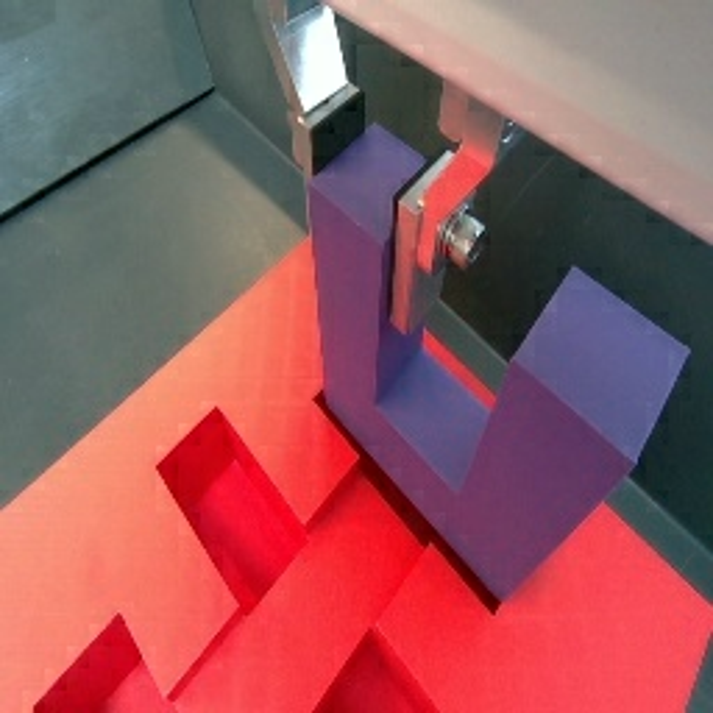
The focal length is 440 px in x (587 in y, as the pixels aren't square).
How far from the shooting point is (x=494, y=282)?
274 mm

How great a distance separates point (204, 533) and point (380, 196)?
0.547 ft

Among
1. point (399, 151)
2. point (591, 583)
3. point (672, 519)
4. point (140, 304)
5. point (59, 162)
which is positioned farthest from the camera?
point (59, 162)

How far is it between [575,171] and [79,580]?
271 mm

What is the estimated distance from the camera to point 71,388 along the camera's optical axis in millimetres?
271

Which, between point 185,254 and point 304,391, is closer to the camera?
point 304,391

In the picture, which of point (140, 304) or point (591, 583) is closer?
point (591, 583)

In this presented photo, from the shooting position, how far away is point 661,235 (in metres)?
0.207

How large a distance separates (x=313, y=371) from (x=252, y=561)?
0.080 meters

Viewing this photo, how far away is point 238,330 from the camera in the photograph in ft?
0.741

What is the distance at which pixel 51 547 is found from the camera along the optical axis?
0.580 feet

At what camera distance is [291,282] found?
241 mm

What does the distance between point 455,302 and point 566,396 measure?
20.2 cm

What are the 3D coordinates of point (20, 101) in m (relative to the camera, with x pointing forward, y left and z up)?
(0.334, 0.254, 0.148)

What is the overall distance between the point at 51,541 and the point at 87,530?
14mm

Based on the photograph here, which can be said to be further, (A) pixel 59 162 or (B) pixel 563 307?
(A) pixel 59 162

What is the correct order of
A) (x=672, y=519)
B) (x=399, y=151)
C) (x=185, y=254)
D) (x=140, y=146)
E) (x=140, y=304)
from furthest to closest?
(x=140, y=146) > (x=185, y=254) > (x=140, y=304) > (x=672, y=519) > (x=399, y=151)

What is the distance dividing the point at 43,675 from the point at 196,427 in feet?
0.286

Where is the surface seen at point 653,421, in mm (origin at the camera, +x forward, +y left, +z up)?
(97, -69, -11)

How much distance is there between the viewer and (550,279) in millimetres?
250

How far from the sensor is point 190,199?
34.6cm

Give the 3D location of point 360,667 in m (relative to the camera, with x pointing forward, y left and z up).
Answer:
(0.198, -0.006, -0.107)

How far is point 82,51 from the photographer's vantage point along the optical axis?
1.161 ft
